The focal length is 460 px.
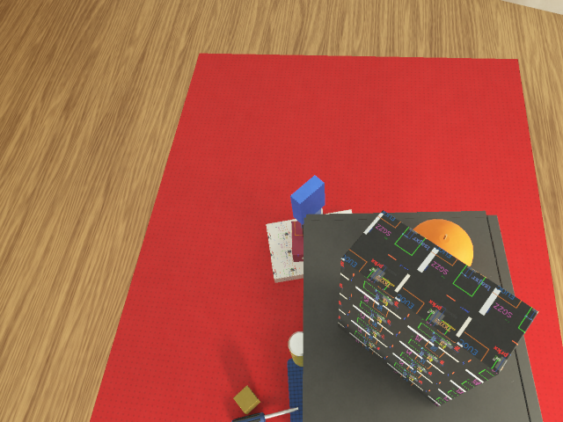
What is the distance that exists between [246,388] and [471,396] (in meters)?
0.631

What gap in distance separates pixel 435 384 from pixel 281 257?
0.763 m

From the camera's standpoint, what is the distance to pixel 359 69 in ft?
5.072

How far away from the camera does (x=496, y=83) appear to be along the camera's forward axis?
1.459 metres

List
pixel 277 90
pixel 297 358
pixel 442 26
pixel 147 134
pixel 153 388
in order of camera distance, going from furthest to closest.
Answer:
1. pixel 442 26
2. pixel 147 134
3. pixel 277 90
4. pixel 153 388
5. pixel 297 358

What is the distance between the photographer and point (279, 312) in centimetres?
116.9

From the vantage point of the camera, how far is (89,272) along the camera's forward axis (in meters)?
1.994

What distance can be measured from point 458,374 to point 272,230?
2.885 ft

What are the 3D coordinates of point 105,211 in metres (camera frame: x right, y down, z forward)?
(-0.821, 0.002, 2.138)

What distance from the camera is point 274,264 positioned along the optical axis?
1204mm

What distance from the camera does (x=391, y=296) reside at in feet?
1.218

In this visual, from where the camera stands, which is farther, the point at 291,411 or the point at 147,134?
the point at 147,134

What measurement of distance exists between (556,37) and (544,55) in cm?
15.5

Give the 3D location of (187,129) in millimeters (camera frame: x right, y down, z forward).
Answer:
(-304, -264, 1490)

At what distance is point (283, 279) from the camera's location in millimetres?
1194

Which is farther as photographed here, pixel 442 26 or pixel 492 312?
pixel 442 26

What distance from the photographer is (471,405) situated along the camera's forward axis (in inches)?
20.60
